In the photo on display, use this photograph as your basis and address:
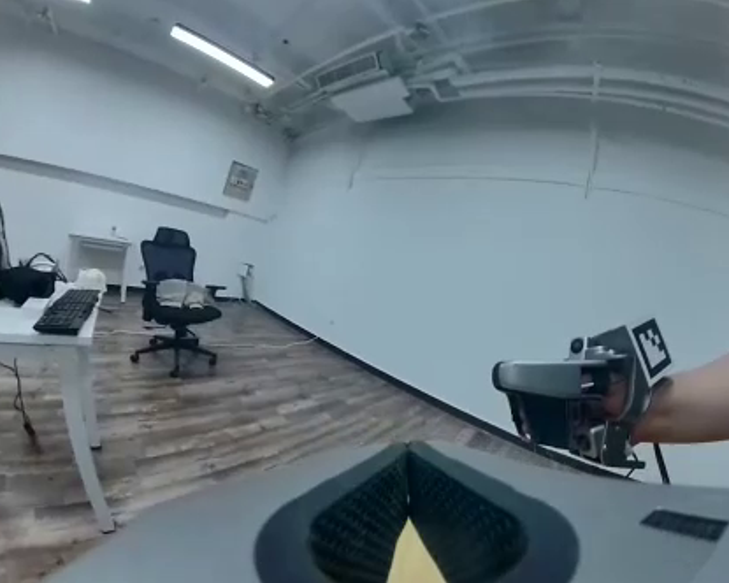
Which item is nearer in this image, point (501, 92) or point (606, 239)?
point (606, 239)

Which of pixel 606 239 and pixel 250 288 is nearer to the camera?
pixel 606 239

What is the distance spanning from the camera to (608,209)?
1522 millimetres

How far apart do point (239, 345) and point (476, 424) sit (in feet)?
8.32

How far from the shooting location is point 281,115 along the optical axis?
4.04 meters

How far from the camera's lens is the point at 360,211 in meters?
3.25

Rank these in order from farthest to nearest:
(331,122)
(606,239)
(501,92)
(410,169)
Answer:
(331,122) > (410,169) > (501,92) > (606,239)

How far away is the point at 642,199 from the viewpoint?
4.397 ft

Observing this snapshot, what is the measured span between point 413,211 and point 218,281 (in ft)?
11.53

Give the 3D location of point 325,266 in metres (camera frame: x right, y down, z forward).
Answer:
(-0.516, -0.340, 3.557)

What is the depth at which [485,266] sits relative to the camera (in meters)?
2.17

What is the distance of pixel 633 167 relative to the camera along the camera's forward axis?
4.533ft

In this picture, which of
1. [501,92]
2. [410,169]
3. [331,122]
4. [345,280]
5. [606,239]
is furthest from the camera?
[331,122]

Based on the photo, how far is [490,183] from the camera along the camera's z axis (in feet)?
7.25

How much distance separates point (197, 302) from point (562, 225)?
10.151ft

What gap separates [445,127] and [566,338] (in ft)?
8.17

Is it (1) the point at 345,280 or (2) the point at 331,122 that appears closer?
(1) the point at 345,280

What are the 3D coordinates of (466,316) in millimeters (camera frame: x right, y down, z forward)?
(910, 227, 2250)

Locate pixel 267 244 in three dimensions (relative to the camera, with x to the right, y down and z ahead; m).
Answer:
(-1.722, -0.827, 4.673)

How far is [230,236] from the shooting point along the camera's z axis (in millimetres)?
4390

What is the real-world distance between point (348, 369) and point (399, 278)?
3.752 feet

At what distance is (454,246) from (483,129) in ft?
4.26

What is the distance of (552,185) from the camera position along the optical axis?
183.6 centimetres
